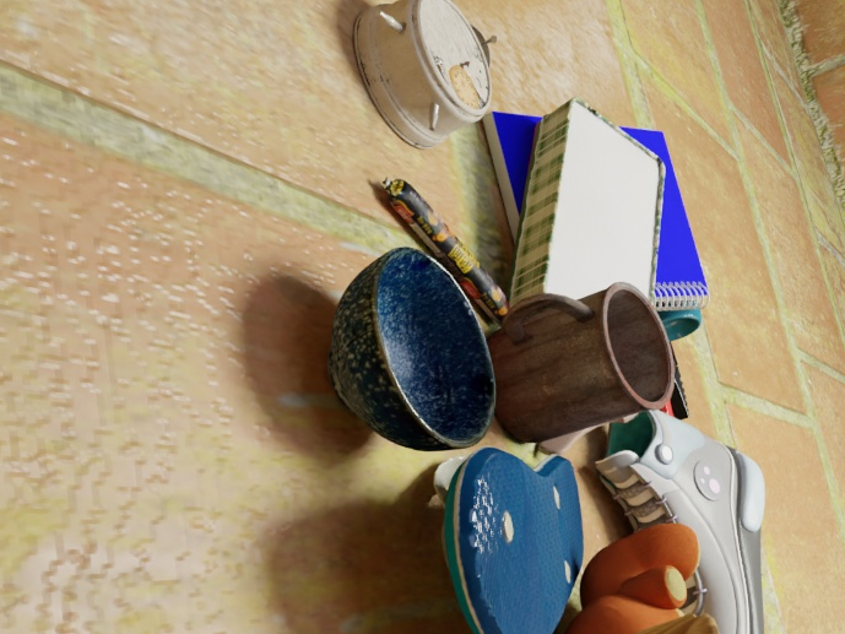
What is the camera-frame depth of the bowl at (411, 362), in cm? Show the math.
Opposite edges: (411, 247), (412, 449)
True size across the view: about 11.1 cm
Apparent size = sqrt((412 - 411)^2 + (449 - 247)^2) = 202 px
Focal length: about 1130 px
Distance = focal length * true size / apparent size = 1130 * 11.1 / 202 = 62.1 cm
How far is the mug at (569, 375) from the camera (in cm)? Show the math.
Opposite edges: (492, 365), (674, 365)
True size across the view: about 12.4 cm
Apparent size = 674 - 492 = 182 px
Distance = focal length * true size / apparent size = 1130 * 12.4 / 182 = 77.0 cm
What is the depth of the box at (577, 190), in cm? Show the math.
Opposite edges: (576, 99), (576, 300)
True size across the view: about 15.9 cm
Apparent size = 300 - 99 = 201 px
Distance = focal length * true size / apparent size = 1130 * 15.9 / 201 = 89.4 cm
